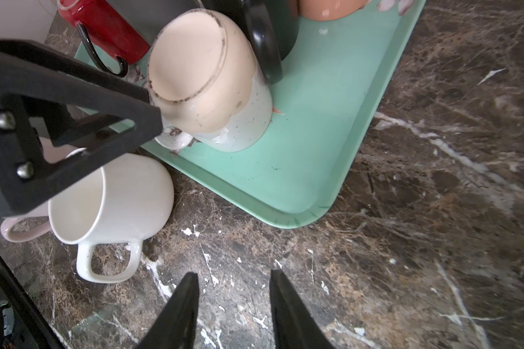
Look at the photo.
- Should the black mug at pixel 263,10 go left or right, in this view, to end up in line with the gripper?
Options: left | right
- left
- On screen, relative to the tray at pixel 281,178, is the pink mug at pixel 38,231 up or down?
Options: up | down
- down
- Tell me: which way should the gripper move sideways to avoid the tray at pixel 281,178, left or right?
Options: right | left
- left
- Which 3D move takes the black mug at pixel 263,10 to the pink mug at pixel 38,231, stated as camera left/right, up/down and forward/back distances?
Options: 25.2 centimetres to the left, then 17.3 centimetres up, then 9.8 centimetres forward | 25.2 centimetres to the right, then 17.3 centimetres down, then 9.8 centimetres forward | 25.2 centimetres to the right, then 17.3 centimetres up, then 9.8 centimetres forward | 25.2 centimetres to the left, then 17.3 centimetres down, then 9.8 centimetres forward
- 25.2 centimetres to the left, then 17.3 centimetres down, then 9.8 centimetres forward
